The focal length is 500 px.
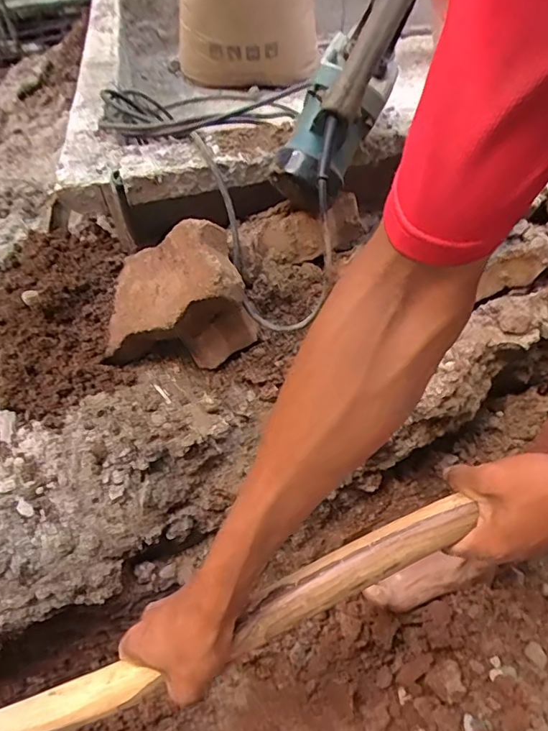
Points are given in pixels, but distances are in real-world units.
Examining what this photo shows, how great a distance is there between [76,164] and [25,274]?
0.570 ft

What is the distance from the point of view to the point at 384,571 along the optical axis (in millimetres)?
372

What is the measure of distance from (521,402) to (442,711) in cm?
44.3

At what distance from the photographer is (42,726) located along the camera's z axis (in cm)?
39.6

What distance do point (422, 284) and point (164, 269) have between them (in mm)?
420

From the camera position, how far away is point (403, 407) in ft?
1.029

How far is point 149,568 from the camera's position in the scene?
2.295 feet

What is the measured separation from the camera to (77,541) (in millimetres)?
638

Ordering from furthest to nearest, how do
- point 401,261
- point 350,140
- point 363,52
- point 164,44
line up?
point 164,44, point 350,140, point 363,52, point 401,261

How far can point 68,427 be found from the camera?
2.146 feet

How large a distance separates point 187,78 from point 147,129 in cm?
86.2

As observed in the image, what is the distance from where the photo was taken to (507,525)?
0.347 metres

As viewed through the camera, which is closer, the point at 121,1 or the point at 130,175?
the point at 130,175

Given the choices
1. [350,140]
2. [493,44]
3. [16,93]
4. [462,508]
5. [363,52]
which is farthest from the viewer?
[16,93]

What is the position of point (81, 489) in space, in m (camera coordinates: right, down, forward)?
(-0.247, 0.160, 0.636)

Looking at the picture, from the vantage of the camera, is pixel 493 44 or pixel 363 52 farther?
pixel 363 52

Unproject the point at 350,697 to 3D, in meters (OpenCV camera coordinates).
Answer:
(0.105, 0.452, 0.657)

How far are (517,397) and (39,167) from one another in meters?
1.269

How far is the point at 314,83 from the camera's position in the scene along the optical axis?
0.617m

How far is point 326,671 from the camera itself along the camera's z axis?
0.688m

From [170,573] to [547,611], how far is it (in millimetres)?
544

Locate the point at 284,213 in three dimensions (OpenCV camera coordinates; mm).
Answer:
(15, -206, 695)
